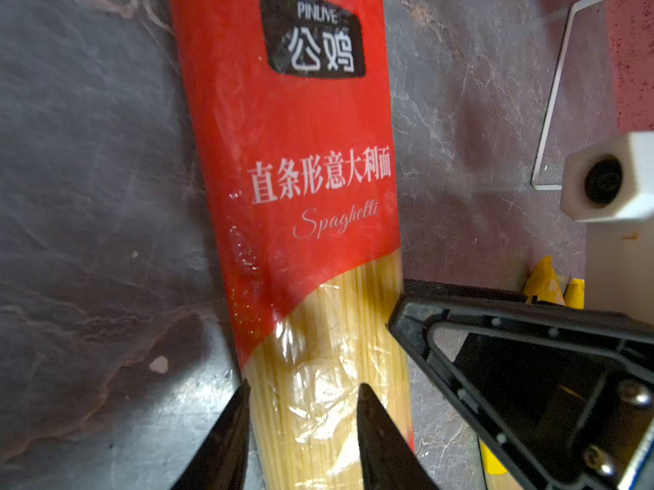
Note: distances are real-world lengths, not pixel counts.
Prompt: How far is the spot at pixel <456, 392> to the spot at pixel <344, 208>?
Response: Estimated: 7.2 centimetres.

Prompt: How far is the spot at pixel <19, 93> to the spot at pixel <622, 199>?
Response: Estimated: 21.1 centimetres.

Prompt: How far is the spot at pixel <593, 15> to the spot at pixel <192, 106>?
Response: Estimated: 55.9 centimetres.

Prompt: Depth difference? the spot at pixel <593, 15> vs. the spot at pixel <344, 208>.
Response: The spot at pixel <593, 15> sits 29.4 centimetres further back.

Prompt: Is it the case that the spot at pixel <456, 392> is closer to the camera than the spot at pixel <622, 199>?
Response: yes

